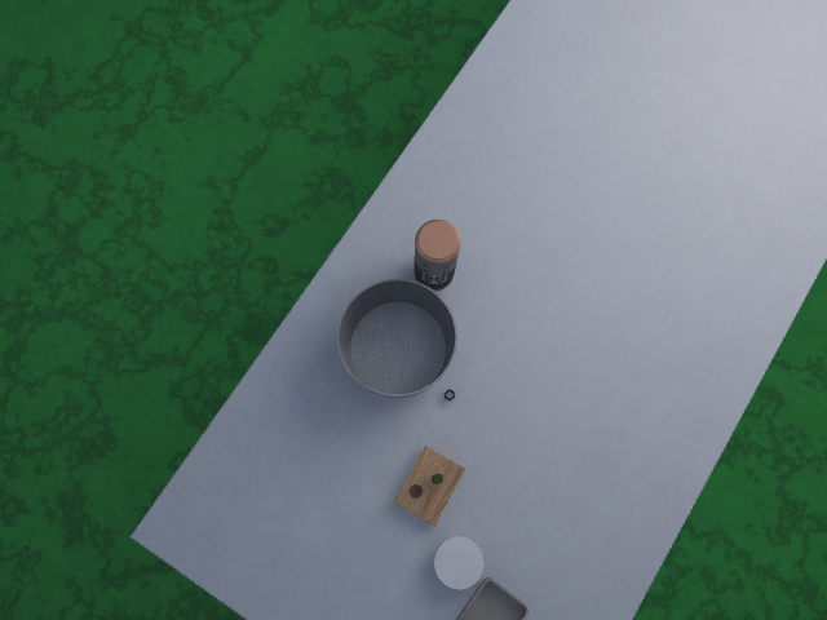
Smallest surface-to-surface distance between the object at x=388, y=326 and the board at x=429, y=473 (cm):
6.3
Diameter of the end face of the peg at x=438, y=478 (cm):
1.2
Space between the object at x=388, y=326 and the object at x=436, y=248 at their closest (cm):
1.5
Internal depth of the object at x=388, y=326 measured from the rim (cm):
7.6
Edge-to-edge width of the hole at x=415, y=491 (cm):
1.7
